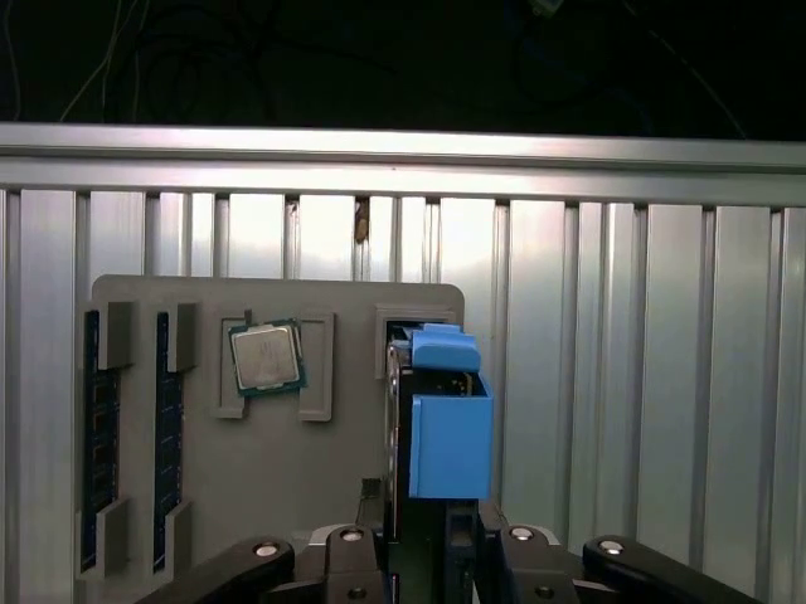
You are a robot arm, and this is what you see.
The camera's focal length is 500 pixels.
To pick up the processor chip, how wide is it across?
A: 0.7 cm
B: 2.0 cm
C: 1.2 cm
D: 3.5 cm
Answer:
D: 3.5 cm
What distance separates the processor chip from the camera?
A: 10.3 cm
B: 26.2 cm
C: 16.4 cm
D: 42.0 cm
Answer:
B: 26.2 cm
